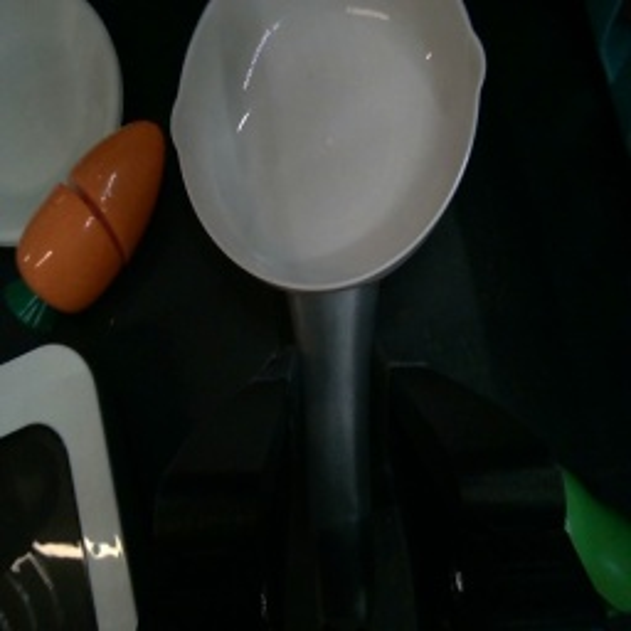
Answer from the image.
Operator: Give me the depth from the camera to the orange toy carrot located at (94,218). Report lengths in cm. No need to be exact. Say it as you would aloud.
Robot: sixteen centimetres
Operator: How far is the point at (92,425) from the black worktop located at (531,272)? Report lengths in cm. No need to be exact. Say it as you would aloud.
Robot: nineteen centimetres
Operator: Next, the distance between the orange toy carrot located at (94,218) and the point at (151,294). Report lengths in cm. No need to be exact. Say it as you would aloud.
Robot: three centimetres
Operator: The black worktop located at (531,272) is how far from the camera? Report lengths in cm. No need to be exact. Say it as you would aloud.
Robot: seventeen centimetres
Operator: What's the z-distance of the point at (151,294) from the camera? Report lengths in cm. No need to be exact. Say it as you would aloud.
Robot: eighteen centimetres
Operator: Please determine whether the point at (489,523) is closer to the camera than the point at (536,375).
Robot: yep
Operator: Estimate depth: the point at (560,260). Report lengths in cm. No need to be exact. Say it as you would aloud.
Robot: seventeen centimetres
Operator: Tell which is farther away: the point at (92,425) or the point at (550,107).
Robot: the point at (550,107)
